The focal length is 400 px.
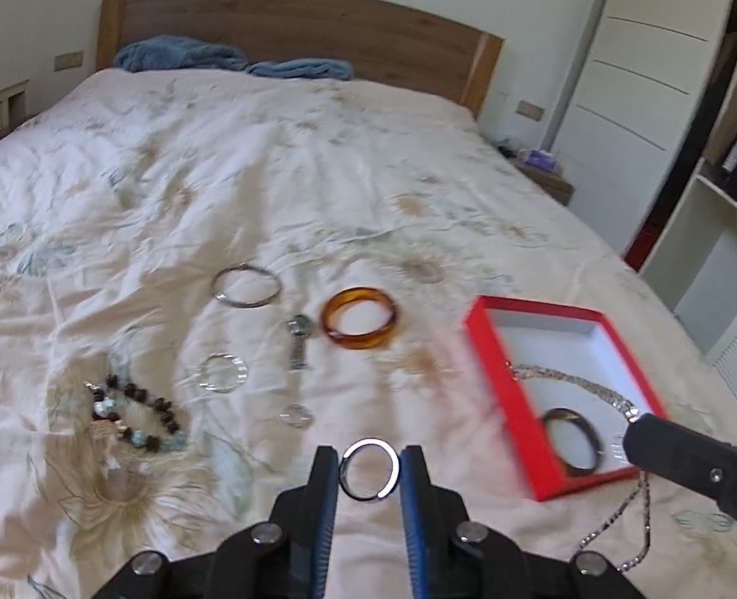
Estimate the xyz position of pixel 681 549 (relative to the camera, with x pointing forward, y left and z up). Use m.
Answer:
(0.230, -0.305, -0.224)

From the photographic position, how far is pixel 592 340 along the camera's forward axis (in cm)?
45.6

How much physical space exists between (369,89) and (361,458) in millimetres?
1387

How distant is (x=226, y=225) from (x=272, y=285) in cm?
10.4

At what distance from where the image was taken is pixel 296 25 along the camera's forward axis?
4.609 feet

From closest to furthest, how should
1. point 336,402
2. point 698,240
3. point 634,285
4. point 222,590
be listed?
1. point 222,590
2. point 336,402
3. point 634,285
4. point 698,240

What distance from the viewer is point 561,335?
17.53 inches

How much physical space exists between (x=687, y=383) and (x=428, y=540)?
1.920 feet

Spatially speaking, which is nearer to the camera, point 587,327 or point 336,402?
point 336,402

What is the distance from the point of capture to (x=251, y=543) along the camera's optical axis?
69 millimetres

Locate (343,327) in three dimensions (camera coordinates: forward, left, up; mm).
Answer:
(376, 23, -26)

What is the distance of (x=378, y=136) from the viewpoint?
1.022m

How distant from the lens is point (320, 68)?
4.176ft

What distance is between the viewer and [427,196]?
27.51 inches

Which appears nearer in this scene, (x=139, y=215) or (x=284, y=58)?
(x=139, y=215)

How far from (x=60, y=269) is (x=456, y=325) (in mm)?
431

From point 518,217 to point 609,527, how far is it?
2.035 ft

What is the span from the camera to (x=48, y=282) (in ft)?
0.995

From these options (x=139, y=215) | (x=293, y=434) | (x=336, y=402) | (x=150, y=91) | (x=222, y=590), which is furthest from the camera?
(x=150, y=91)

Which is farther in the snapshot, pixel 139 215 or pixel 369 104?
pixel 369 104

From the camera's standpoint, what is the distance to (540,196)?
37.91 inches

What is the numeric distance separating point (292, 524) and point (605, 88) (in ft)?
7.253

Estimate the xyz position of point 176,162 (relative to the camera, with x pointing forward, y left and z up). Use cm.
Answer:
(61.0, 33.3, 25.1)
